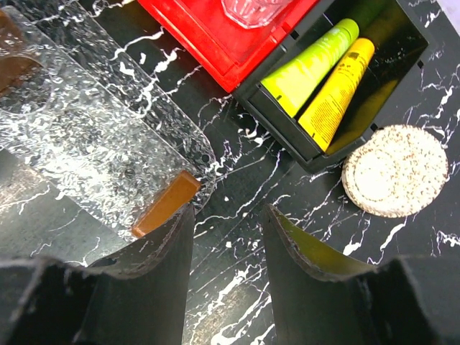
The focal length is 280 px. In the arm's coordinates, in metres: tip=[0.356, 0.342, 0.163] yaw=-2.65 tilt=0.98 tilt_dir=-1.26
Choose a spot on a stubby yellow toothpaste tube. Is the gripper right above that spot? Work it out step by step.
Stubby yellow toothpaste tube: at (321, 118)
Spot straight below the gripper: (193, 206)
Error right in the picture ≈ 0.125 m
Error up in the picture ≈ 0.089 m
Picture right, in the arm's axes = (cos(yaw), sin(yaw)) = (cos(-2.65), sin(-2.65)) = (-0.882, -0.472)
Picture up, in the arm's axes = (-sin(yaw), cos(yaw)) = (0.472, -0.882)
Move = error right × picture right + error up × picture up = 0.125 × (-0.882, -0.472) + 0.089 × (0.472, -0.882) = (-0.068, -0.137) m
Goal = tip + move = (0.356, 0.342) + (-0.068, -0.137) = (0.288, 0.205) m
Length of the move = √((-0.068)² + (-0.137)²) = 0.153 m
Lined up (within 0.02 m)? 0.153 ≥ 0.02, so no
